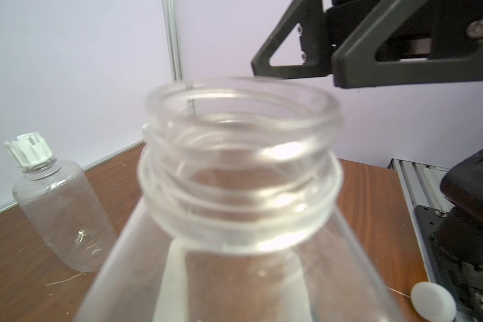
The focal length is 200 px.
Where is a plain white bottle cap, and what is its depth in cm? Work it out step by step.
Location: (431, 298)
Edge pixels: (425, 318), (442, 286)
Span in pixels = sqrt((442 - 425)^2 + (318 - 286)^2) = 36 px
Real span ≈ 4.0 cm
Distance from the camera = focal length * real span / span in pixels = 200 * 4.0 / 36 = 22.2 cm
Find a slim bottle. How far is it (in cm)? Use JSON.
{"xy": [55, 196], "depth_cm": 23.6}
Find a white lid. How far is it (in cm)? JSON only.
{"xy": [31, 151], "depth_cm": 22.1}
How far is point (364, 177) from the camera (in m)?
0.483
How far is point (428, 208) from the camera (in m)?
0.379
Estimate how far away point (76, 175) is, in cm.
25.0
